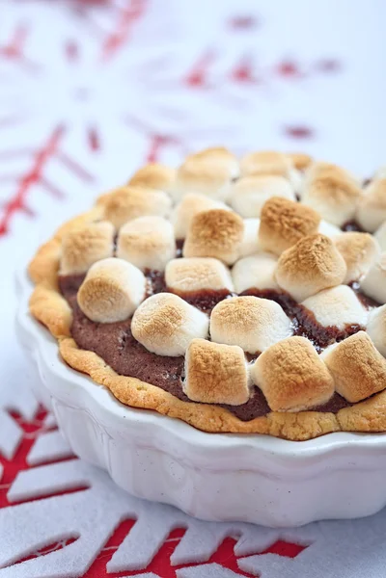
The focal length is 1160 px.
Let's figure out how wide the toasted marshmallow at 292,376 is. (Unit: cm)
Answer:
2.9 centimeters
